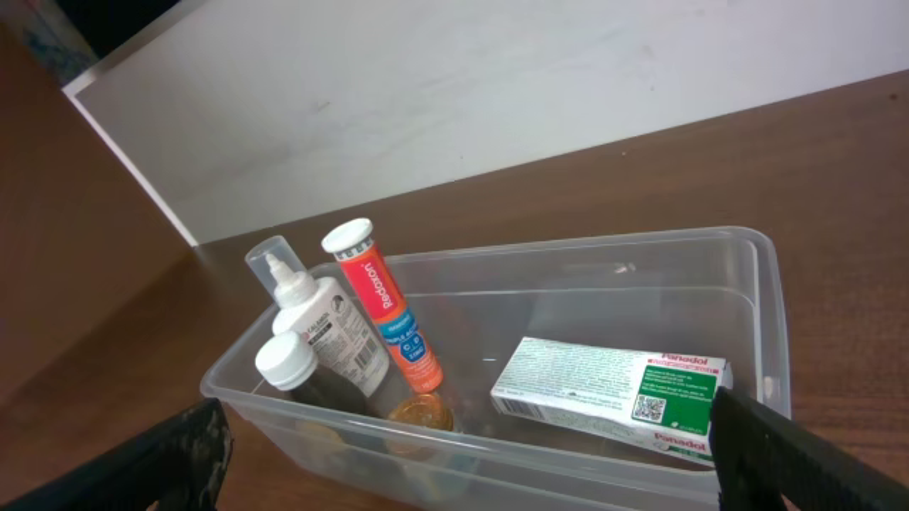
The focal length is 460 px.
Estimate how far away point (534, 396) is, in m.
0.268
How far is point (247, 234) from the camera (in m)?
0.936
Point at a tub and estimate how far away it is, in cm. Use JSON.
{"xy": [769, 284], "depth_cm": 18.1}
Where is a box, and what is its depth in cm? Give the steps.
Pixel: (611, 391)
Opposite edges: (599, 436), (619, 349)
Size in pixels = sqrt((619 - 599)^2 + (436 - 349)^2) = 89 px
True size ≈ 5.0 cm
Distance from the camera = focal length * true size / size in pixels = 460 * 5.0 / 89 = 25.8 cm
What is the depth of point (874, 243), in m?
0.299
